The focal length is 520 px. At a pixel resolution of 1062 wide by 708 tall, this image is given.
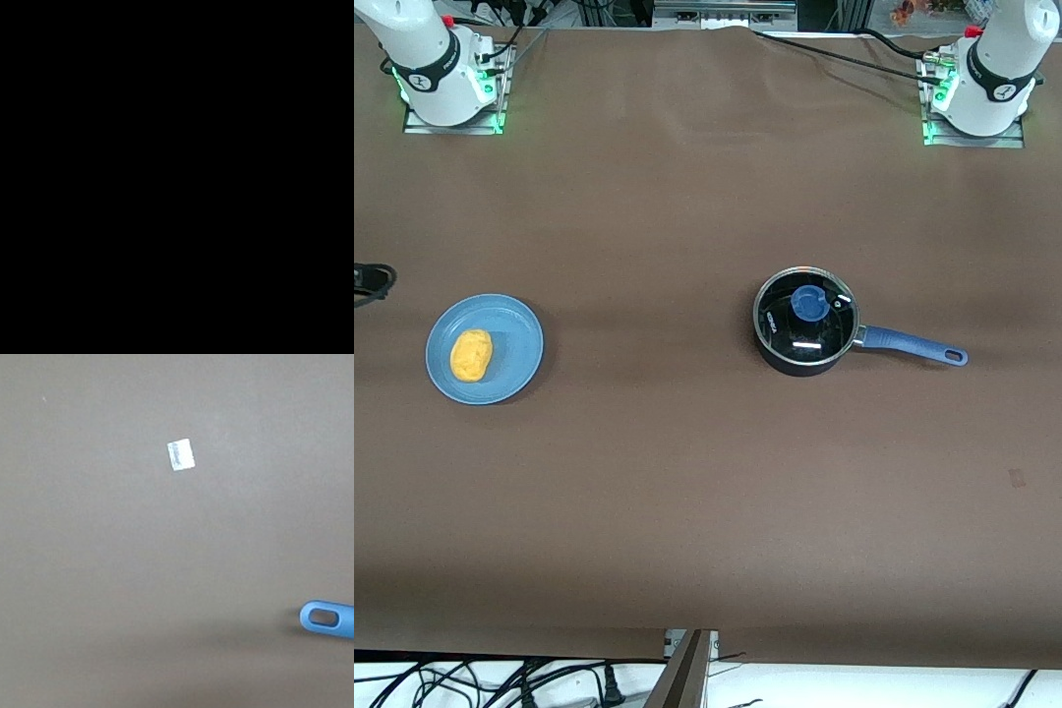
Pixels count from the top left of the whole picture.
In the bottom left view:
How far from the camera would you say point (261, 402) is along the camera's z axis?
0.569 metres

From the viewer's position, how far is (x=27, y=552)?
60.5 centimetres

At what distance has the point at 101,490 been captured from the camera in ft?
1.945

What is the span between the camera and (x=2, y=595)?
610mm

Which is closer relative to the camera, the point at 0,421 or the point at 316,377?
the point at 316,377

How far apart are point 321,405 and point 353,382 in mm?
41

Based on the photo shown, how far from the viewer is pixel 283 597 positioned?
57.4 centimetres

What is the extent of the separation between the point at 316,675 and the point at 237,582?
0.140m

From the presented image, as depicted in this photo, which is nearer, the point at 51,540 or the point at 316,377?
the point at 316,377

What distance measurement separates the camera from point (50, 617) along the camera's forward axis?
605mm

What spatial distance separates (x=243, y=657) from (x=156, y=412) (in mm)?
288

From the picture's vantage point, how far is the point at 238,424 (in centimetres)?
57.3

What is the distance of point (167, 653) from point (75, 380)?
317mm

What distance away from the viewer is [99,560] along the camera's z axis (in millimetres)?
595

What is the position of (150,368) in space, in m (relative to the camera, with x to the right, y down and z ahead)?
(-0.028, -0.174, 0.581)

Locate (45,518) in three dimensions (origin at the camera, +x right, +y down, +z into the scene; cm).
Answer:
(-14.6, -1.2, 60.1)

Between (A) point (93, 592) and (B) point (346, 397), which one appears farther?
(A) point (93, 592)

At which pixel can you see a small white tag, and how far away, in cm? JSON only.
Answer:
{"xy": [180, 453], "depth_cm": 58.1}
